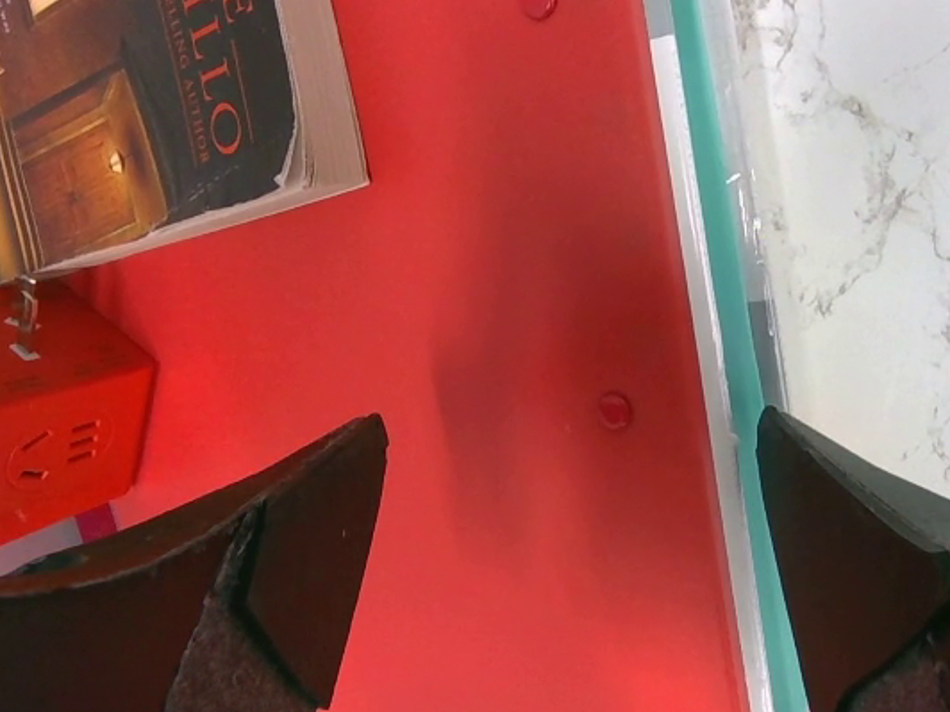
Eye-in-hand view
Projected onto the approach axis, the distance from the fingertips to the book near (175, 106) comes to 8 centimeters.
The red box near (72, 409) has a depth from the camera of 22 centimeters.
In the left-right direction, the book near (175, 106) is displaced from the claw by 10 centimeters to the left.
The red box near (72, 409) is positioned to the gripper's left.
